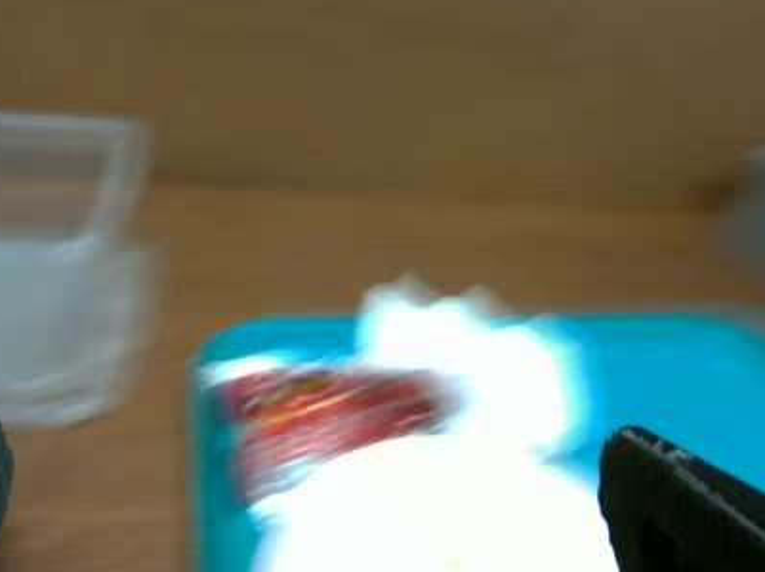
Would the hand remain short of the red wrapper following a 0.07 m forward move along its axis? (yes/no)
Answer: Yes
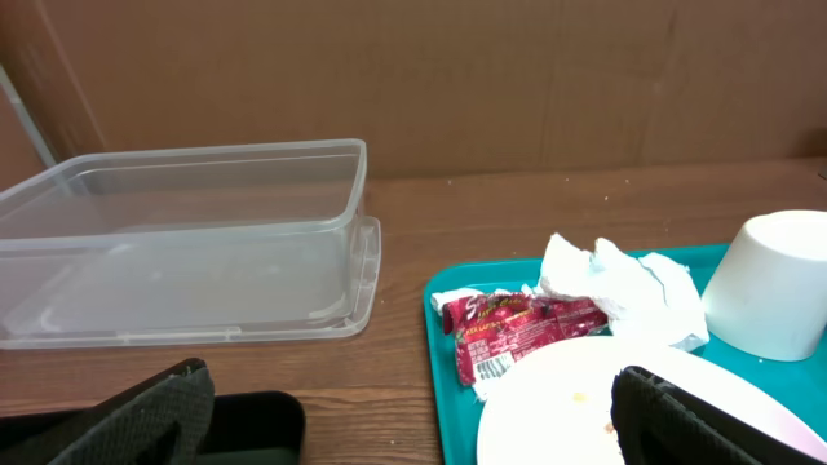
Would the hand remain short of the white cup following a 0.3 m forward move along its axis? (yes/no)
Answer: No
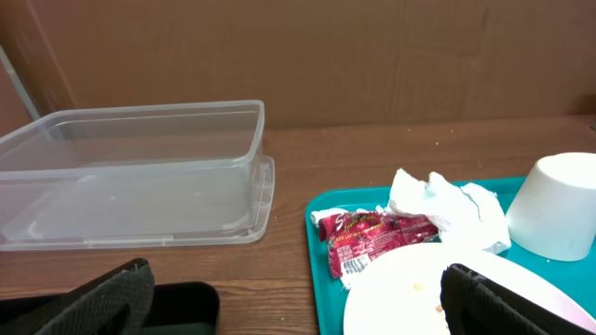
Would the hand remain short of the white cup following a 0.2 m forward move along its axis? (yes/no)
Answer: No
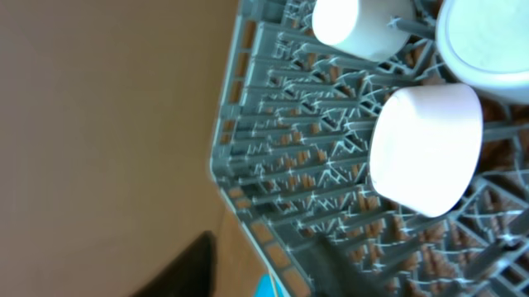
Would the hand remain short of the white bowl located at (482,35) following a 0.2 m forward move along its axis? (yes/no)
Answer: No
